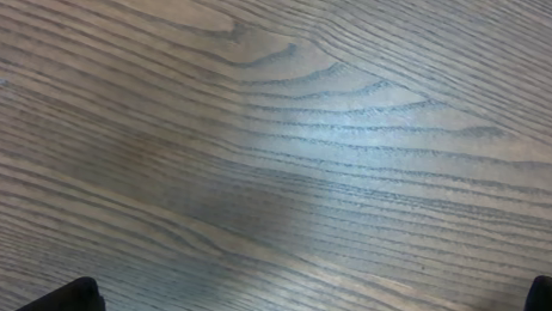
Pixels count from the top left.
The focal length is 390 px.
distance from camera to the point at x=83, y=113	23 centimetres
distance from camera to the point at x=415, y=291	25 centimetres
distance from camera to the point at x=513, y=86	25 centimetres
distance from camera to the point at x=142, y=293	24 centimetres
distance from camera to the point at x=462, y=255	25 centimetres
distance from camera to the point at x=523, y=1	25 centimetres
